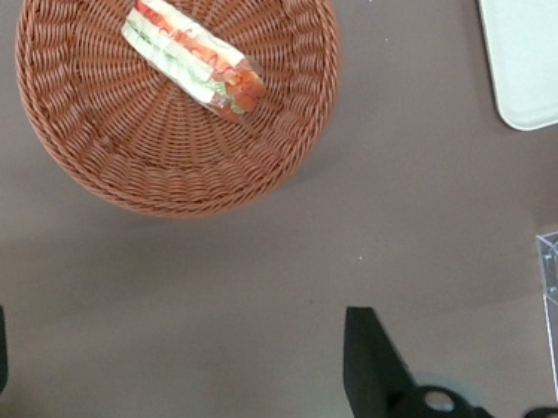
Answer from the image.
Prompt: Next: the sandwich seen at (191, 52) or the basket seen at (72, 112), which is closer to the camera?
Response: the sandwich

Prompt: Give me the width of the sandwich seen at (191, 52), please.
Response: ~5.1cm

